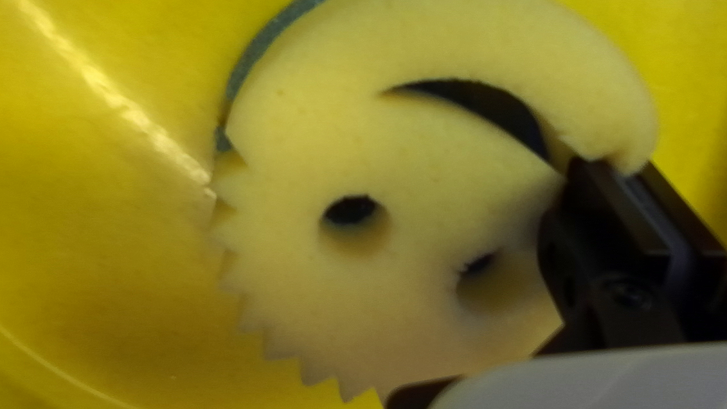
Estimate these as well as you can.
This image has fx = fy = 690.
**Which of these is closer to the viewer: the spot at (47, 284) or the spot at (360, 134)?**
the spot at (360, 134)

**Which of these is closer to the viewer: the spot at (683, 399) or the spot at (602, 88)?**
the spot at (683, 399)

**Which of these is closer to the viewer: the spot at (155, 356) or the spot at (384, 93)?**
the spot at (384, 93)

**Need depth of the spot at (471, 193) from the camera.**
5.9 in

**need distance the spot at (683, 399) to the spot at (602, 88)**
3.1 in

**Give an estimate of the distance between the spot at (384, 93) and the spot at (360, 134).**
0.4 in

**Length of the straight line joining the spot at (155, 356) and the spot at (471, 193)?**
4.1 in

